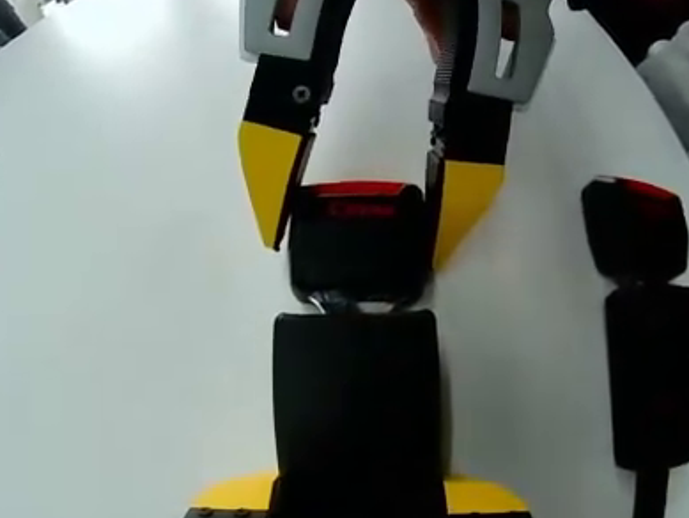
How far does the point at x=50, y=265 lie from the point of view of this shot in meters? Answer in JSON. Answer: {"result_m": 0.165}
depth from camera for the point at x=578, y=424
(Unit: meters) Answer in JSON. Answer: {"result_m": 0.119}
please estimate depth for the point at x=238, y=302
(Unit: meters) Answer in JSON. Answer: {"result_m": 0.149}
Work out how far the point at x=110, y=148 is from the camera's viewpoint. (Unit: meters) Answer in JSON. Answer: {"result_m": 0.196}
How much distance separates the camera from the point at x=333, y=380 in meters? Answer in JSON. Answer: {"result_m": 0.102}
Which one's further back, the point at x=85, y=59 or the point at x=202, y=408? Answer in JSON. Answer: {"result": "point at x=85, y=59"}
For the log: distance between the point at x=110, y=148 and the point at x=333, y=380 in meters? Answer in JSON. Answer: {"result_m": 0.202}
